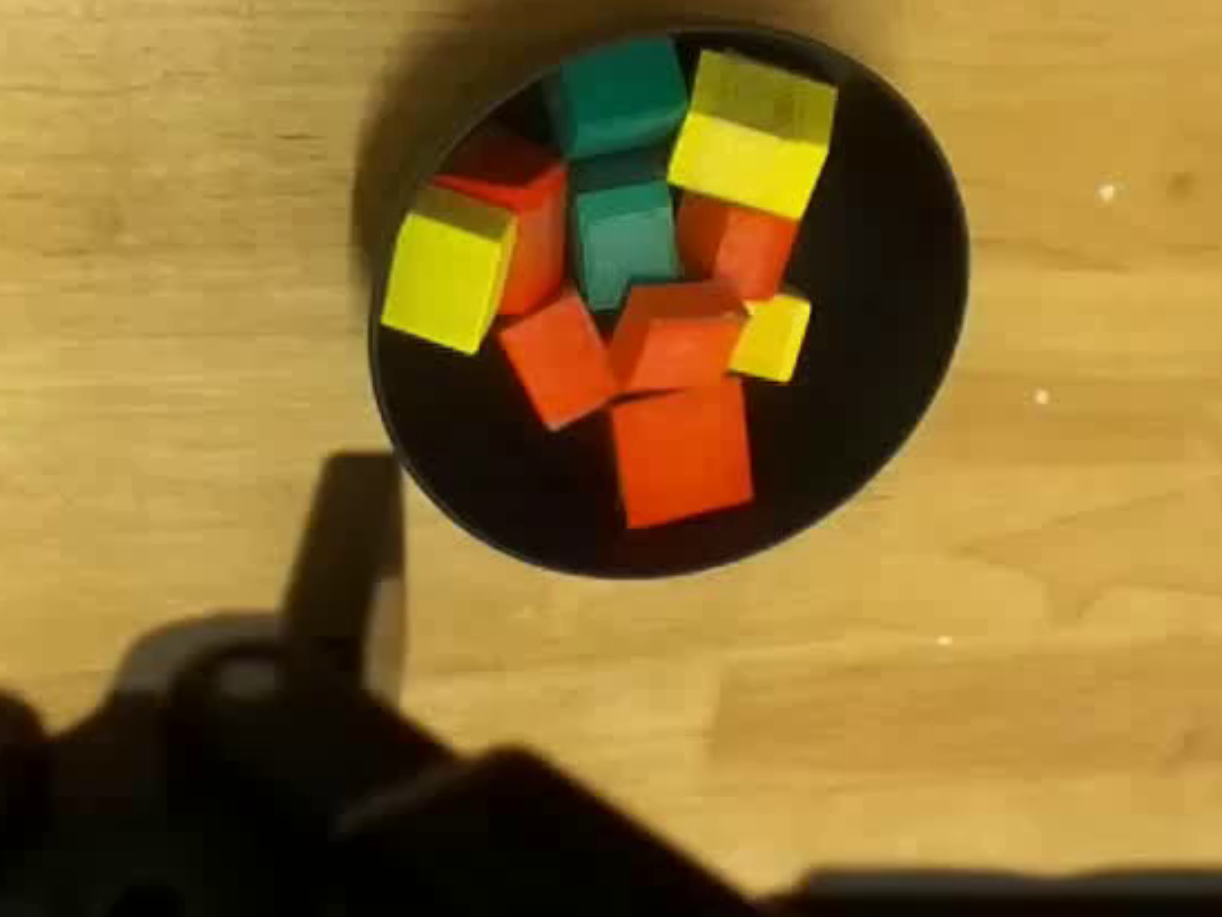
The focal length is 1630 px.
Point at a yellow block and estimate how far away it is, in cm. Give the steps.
Pixel: (451, 273)
Edge pixels: (424, 338), (471, 198)
Span in the image = sqrt((471 - 424)^2 + (338 - 198)^2) = 148 px
True span ≈ 4.2 cm
Distance = focal length * true span / span in the image = 1630 * 4.2 / 148 = 46.3 cm
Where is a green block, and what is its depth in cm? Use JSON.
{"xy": [627, 239], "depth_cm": 48.1}
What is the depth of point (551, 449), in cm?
53.0
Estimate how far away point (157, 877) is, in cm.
11.2
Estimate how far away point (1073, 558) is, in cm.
60.4
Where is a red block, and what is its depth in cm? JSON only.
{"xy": [681, 456], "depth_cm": 51.2}
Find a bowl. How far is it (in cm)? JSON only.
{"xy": [899, 300], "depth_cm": 50.0}
